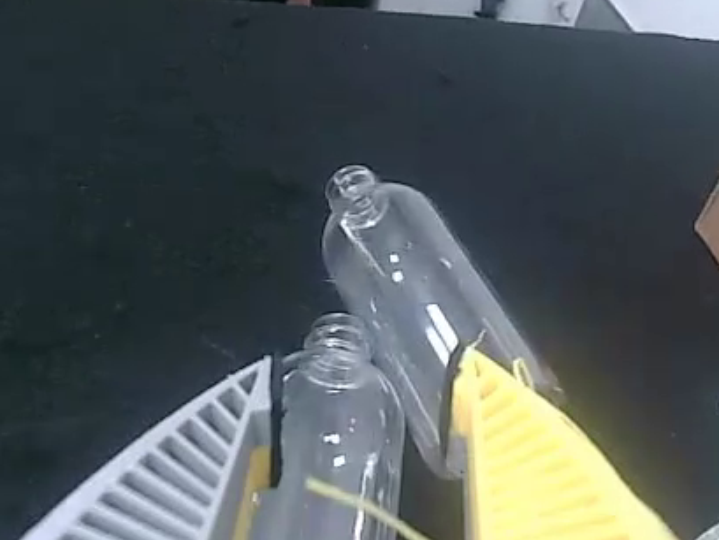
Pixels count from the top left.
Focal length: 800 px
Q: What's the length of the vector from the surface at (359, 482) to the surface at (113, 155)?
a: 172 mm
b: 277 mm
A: a
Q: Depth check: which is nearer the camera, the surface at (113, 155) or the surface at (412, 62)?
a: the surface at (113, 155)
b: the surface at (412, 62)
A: a
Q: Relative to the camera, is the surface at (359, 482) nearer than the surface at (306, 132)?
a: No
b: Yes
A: b
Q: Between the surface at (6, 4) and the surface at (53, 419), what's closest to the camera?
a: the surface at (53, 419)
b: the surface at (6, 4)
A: a
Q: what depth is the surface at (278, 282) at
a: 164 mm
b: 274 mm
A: b
